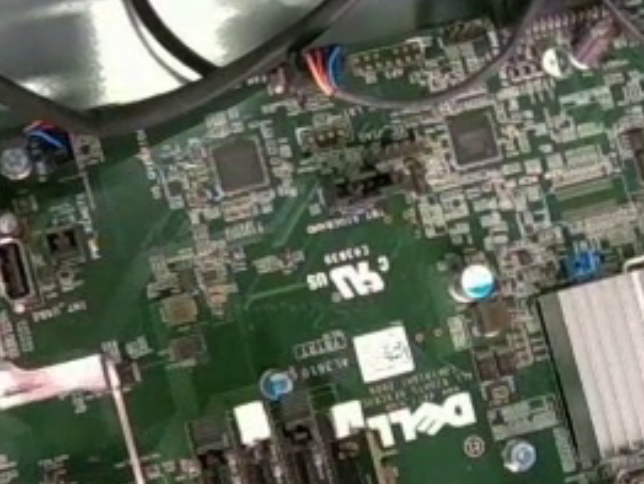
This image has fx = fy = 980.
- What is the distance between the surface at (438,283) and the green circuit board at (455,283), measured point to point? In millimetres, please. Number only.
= 4
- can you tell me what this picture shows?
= a close-up of a green dell circuit board with chips, slots, a ridged silver heatsink on the right, and dark cables running across the top.
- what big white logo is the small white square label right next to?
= the dell logo
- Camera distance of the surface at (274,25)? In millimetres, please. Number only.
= 263
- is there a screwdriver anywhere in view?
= no, there isn't
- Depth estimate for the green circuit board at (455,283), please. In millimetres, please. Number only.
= 244
